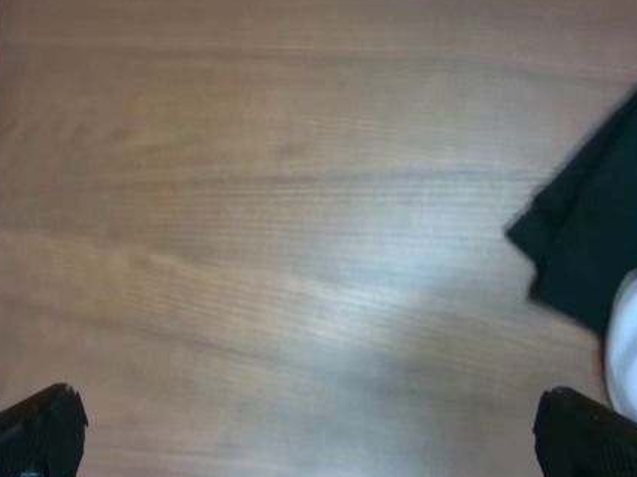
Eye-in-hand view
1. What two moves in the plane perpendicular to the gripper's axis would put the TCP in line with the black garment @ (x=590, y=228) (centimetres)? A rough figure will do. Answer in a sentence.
Move the gripper 22 cm to the right and 8 cm down.
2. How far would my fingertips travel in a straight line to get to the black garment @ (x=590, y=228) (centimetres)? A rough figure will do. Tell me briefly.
The black garment @ (x=590, y=228) sits 36 cm from the gripper's fingertips.
